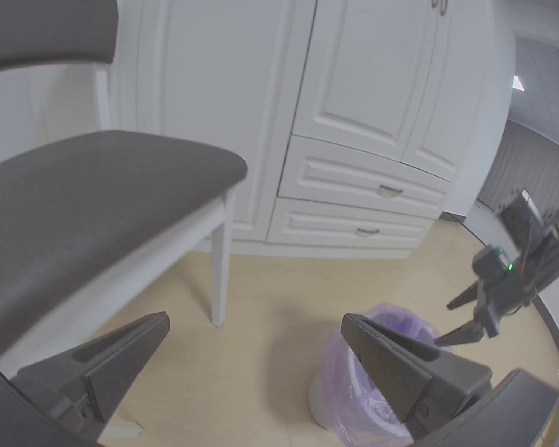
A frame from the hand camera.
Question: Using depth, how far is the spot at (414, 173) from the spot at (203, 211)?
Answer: About 722 millimetres.

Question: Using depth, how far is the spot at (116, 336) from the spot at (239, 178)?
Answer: About 193 millimetres.

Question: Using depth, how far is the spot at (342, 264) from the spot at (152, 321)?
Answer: About 800 millimetres.

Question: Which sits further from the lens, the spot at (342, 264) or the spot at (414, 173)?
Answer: The spot at (342, 264).

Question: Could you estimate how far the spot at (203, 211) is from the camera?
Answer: About 215 millimetres.

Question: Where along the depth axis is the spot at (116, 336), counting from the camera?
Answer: About 53 millimetres.

